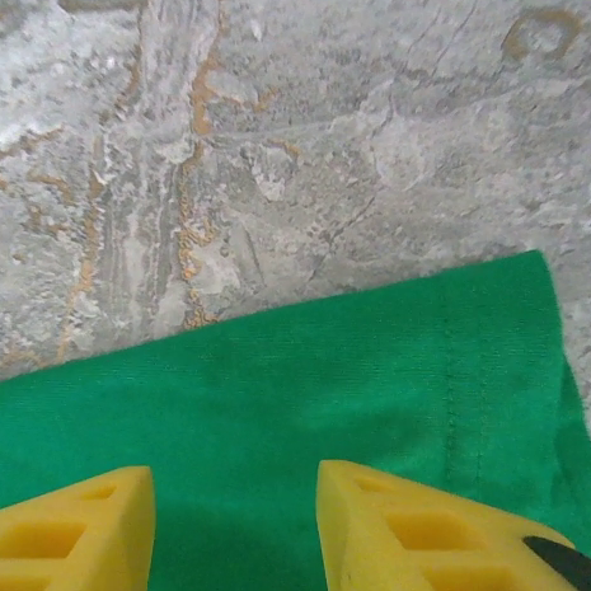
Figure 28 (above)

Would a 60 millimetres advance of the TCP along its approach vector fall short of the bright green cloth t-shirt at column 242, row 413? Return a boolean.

false

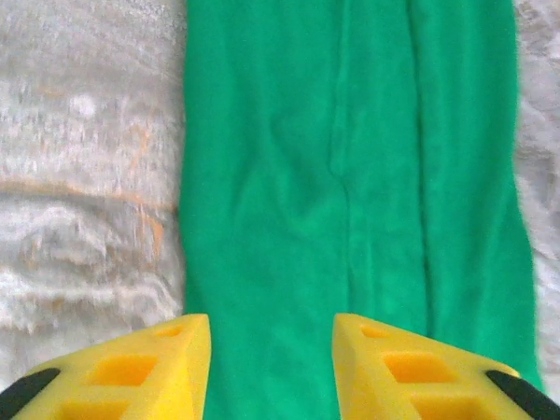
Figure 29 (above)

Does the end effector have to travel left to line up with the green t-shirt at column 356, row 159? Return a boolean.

false

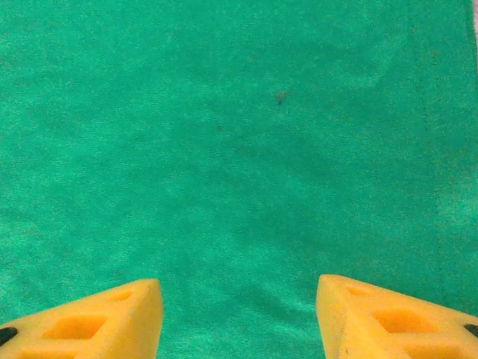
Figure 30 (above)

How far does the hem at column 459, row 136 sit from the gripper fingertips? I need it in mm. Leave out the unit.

114

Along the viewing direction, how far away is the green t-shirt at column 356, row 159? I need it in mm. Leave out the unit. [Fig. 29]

216

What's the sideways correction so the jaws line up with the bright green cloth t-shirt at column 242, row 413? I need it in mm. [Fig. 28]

right: 2

